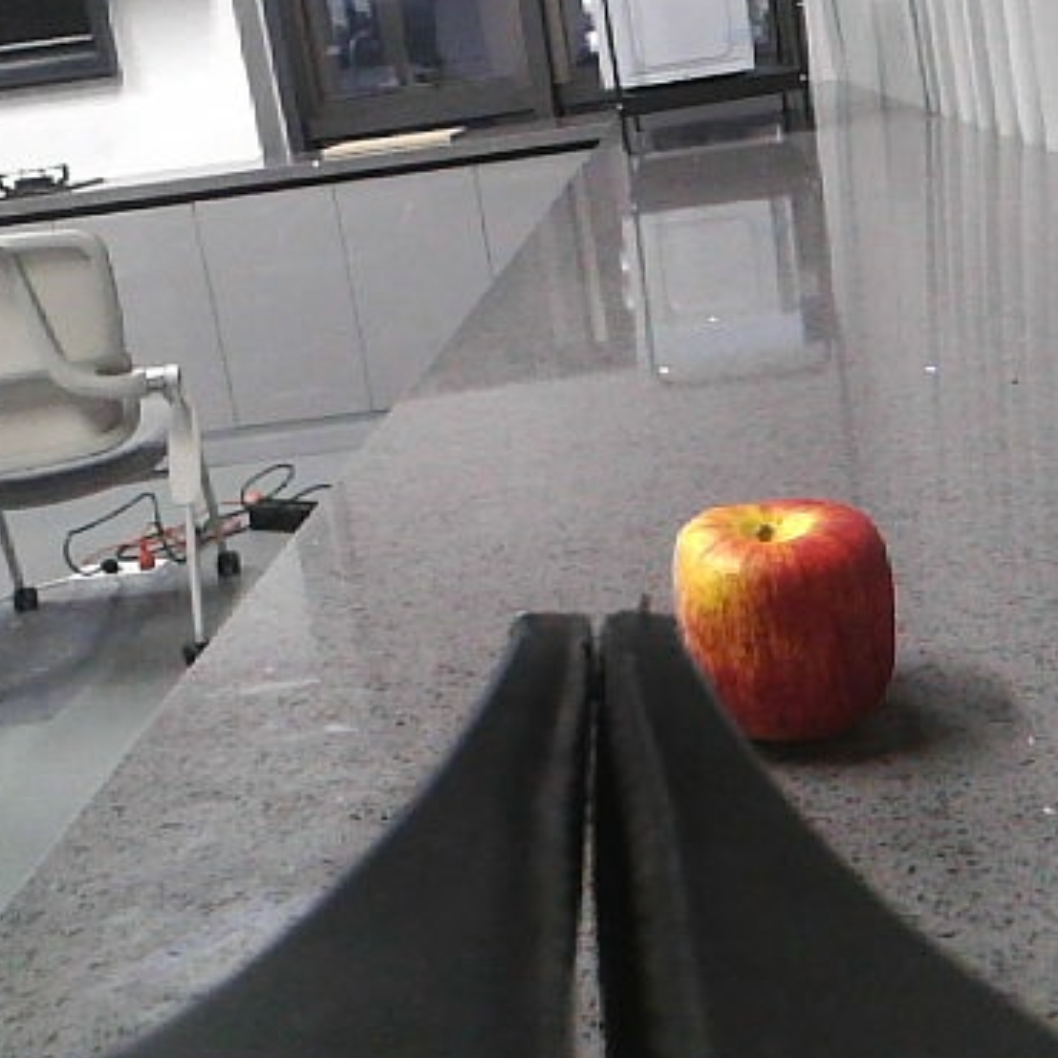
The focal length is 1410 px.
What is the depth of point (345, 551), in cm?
65.2
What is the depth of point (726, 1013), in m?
0.07
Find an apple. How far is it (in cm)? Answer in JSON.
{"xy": [787, 577], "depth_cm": 39.3}
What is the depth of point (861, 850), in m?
0.36
